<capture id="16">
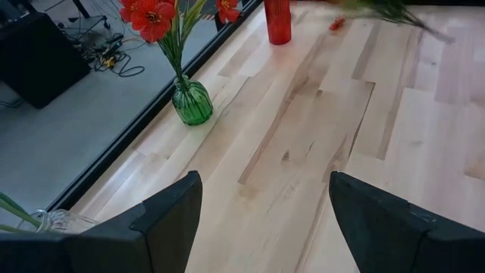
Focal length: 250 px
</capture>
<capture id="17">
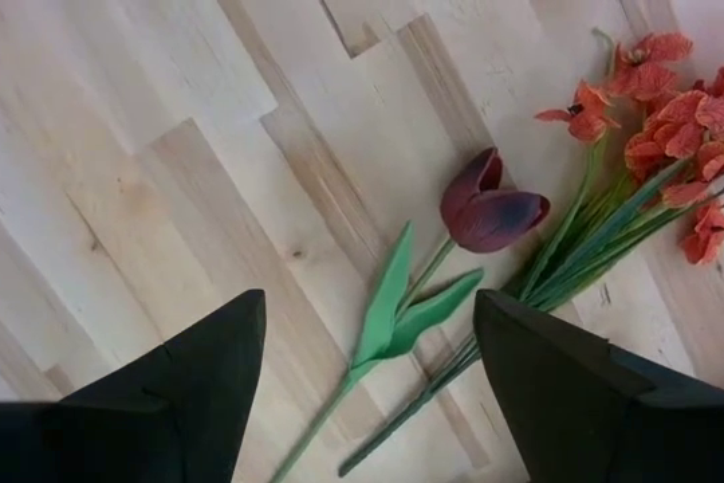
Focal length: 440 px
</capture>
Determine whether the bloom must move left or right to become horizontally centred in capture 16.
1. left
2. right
2. right

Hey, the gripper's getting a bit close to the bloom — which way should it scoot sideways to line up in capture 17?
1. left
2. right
2. right

